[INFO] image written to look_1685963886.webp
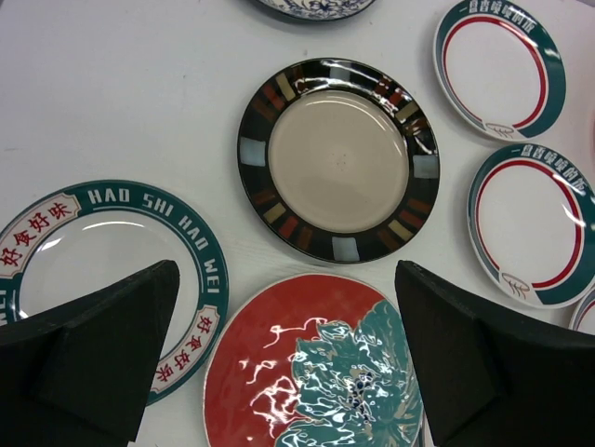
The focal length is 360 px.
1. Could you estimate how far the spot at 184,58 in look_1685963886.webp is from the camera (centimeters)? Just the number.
37.6
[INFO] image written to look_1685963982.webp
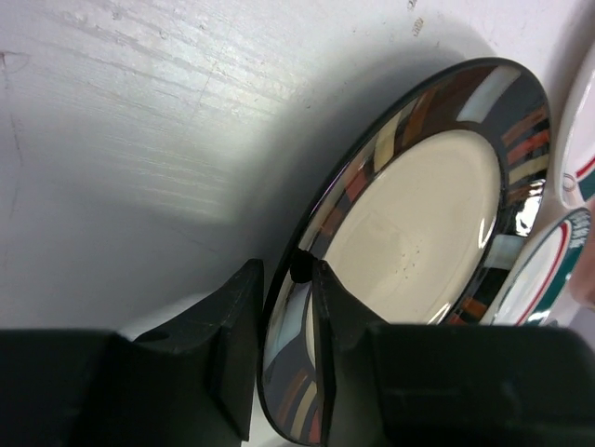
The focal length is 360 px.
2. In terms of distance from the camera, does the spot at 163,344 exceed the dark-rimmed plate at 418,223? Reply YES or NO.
NO.
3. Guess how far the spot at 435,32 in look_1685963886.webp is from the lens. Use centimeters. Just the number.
43.3
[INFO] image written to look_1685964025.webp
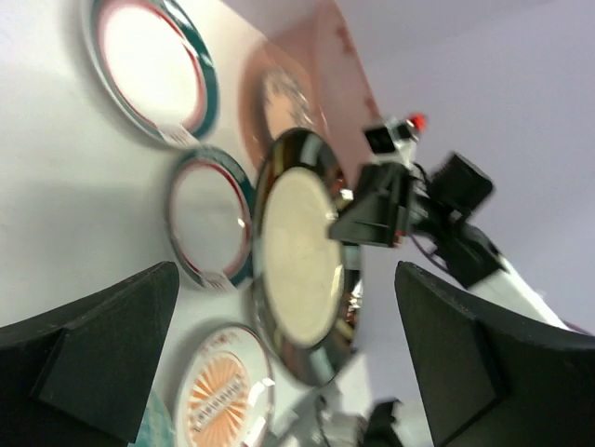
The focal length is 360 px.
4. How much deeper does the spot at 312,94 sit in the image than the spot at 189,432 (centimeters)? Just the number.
41.1
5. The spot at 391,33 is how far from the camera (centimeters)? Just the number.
78.8
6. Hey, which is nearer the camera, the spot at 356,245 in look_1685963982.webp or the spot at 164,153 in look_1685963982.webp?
spot at 164,153 in look_1685963982.webp
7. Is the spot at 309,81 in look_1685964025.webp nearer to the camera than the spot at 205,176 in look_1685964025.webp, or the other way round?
spot at 205,176 in look_1685964025.webp
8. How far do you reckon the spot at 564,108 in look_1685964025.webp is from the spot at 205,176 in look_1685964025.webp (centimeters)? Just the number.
75.9
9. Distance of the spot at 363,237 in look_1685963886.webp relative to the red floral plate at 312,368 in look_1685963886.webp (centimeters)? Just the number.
13.9
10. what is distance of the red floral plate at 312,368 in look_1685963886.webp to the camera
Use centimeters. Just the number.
35.0
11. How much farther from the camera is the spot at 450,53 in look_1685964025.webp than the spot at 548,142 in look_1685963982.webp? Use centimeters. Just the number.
64.0
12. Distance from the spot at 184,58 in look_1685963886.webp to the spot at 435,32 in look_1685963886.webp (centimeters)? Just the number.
29.6
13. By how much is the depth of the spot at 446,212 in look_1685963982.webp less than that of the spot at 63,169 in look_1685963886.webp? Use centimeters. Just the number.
13.2
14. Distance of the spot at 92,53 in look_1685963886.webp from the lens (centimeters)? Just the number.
35.5
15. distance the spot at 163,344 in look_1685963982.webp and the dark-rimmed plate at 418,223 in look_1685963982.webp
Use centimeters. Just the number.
15.3
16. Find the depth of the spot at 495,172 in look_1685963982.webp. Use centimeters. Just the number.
20.4
